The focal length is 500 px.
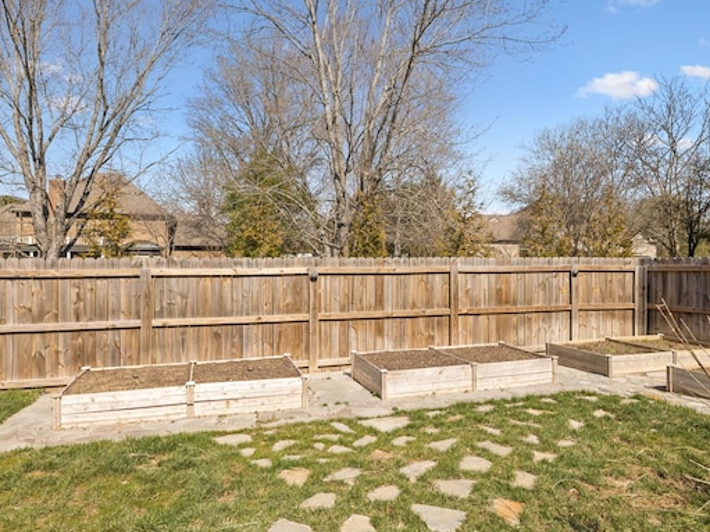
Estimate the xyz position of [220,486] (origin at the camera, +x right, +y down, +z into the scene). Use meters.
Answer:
(-0.98, 1.61, 3.75)

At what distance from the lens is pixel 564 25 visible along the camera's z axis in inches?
374

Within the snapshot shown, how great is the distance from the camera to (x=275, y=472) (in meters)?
3.98

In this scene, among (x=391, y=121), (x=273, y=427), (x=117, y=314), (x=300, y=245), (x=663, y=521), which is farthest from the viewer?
(x=300, y=245)

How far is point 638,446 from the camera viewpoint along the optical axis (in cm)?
434

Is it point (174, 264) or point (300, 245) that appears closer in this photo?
point (174, 264)

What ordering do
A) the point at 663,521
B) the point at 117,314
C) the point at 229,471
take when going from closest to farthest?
the point at 663,521, the point at 229,471, the point at 117,314

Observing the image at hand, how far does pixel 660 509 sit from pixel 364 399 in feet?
11.7

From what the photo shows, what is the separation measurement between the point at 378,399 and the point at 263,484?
263 centimetres

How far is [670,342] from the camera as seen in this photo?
8498 mm

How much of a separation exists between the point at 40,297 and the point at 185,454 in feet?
12.8

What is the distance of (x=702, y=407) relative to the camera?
5464mm

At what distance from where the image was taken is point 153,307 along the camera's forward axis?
7.24 m

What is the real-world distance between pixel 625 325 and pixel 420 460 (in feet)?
23.2

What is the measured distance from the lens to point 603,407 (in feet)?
18.2

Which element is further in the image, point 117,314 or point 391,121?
point 391,121

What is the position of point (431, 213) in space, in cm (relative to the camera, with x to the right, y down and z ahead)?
(168, -116, 1091)

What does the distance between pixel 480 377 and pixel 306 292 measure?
2.90m

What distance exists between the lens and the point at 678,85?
18.3 metres

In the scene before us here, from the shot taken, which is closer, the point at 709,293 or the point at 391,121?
the point at 709,293

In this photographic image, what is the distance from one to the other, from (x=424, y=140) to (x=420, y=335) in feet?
16.8

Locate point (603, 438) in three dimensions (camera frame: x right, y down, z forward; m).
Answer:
(2.29, 1.59, 4.56)

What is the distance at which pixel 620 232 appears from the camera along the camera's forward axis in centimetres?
1187
